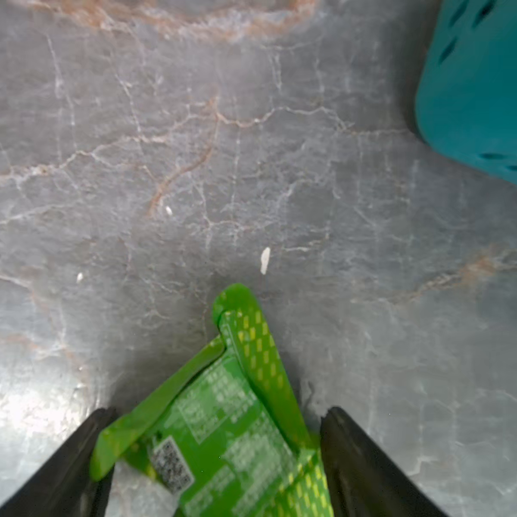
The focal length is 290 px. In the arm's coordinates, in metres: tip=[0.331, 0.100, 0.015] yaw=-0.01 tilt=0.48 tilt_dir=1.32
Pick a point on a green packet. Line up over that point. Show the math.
Green packet: pixel (216, 435)
Where the gripper would land: (220, 422)
Offset right in the picture ≈ -0.002 m
Offset up in the picture ≈ 0.002 m
Picture right, in the arm's axes = (cos(yaw), sin(yaw)) = (cos(-0.01), sin(-0.01)) = (1.000, -0.010)
Picture up, in the arm's axes = (-sin(yaw), cos(yaw)) = (0.010, 1.000)
Move = offset right × picture right + offset up × picture up = -0.002 × (1.000, -0.010) + 0.002 × (0.010, 1.000) = (-0.002, 0.002) m
Goal = tip + move = (0.331, 0.100) + (-0.002, 0.002) = (0.329, 0.102) m
Distance to move = √((-0.002)² + 0.002²) = 0.003 m
Lined up before the move (within 0.02 m)? 0.003 < 0.02, so yes
